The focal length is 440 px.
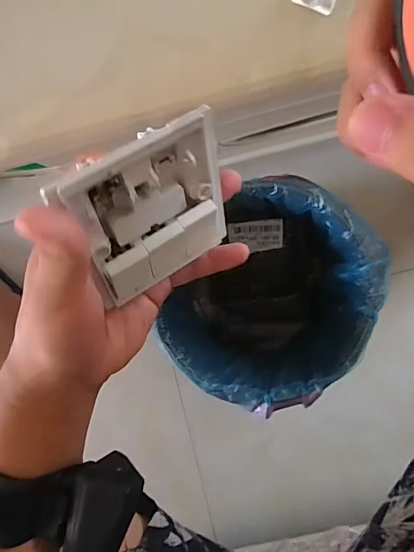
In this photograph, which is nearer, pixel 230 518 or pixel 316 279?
pixel 316 279

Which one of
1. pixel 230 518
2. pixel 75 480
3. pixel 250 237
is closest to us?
pixel 75 480

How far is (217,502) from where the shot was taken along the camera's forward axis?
0.802 metres

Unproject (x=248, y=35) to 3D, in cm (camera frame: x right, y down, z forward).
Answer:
(2.8, -16.0, 29.1)

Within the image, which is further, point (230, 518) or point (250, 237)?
point (230, 518)

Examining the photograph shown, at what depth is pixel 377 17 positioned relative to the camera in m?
0.144

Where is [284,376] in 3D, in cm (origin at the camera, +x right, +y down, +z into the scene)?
(9.6, 12.5, 54.1)

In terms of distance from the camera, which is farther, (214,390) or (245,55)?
(214,390)

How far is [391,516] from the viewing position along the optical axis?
42.6 centimetres

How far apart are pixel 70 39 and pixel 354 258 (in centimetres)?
35.2

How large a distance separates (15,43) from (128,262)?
0.211 metres

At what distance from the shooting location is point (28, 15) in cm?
30.5

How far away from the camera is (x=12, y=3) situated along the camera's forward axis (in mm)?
303

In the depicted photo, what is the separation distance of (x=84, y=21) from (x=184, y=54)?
0.243 feet

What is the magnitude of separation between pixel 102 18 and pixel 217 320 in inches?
17.20

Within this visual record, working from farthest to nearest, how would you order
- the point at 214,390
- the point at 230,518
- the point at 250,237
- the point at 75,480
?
the point at 230,518
the point at 250,237
the point at 214,390
the point at 75,480

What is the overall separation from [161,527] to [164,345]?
180 mm

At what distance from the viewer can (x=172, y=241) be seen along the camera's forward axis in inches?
8.65

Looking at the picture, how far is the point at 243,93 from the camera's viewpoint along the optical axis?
304mm

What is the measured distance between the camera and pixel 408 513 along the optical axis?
405 millimetres

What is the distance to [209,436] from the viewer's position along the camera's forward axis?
31.59 inches

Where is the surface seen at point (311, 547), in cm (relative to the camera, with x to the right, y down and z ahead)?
(15.7, 40.7, 65.6)

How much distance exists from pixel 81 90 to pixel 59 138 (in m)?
0.038
